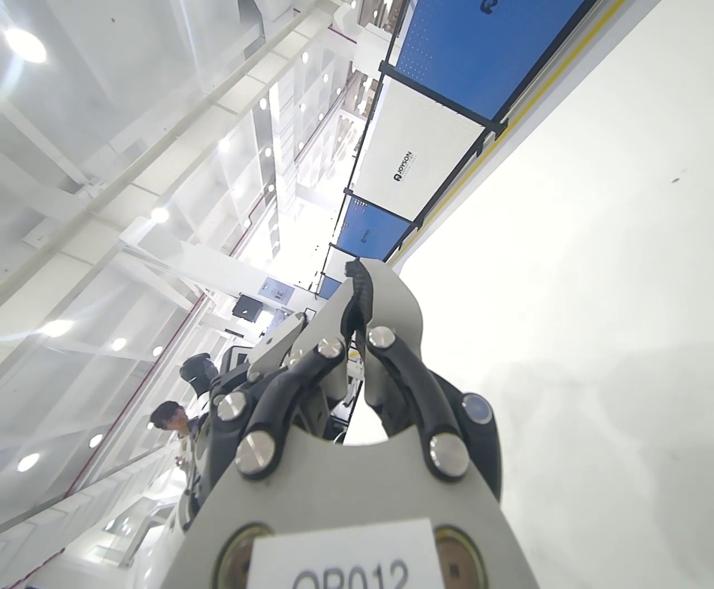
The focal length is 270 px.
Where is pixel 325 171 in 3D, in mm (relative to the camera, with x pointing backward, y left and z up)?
(-8867, 1260, 3875)

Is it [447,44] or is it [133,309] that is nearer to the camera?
[447,44]

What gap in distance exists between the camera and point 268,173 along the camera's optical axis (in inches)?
328.92

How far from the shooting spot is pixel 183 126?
5.90 metres

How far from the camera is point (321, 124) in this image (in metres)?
8.84

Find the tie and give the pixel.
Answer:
(355, 268)

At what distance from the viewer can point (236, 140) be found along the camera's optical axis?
6957 mm

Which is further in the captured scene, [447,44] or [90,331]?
[90,331]

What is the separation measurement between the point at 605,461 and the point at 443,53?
2443 millimetres

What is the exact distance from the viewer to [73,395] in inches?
222.46

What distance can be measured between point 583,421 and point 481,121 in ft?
8.32

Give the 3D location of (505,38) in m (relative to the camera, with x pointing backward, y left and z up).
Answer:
(-1.656, -0.941, 1.598)

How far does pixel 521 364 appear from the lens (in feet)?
0.69

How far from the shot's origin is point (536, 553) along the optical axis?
145mm

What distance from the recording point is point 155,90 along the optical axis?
212.15 inches

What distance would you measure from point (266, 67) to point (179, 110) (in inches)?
105.37

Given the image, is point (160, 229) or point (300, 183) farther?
point (300, 183)

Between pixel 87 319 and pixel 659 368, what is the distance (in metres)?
8.06
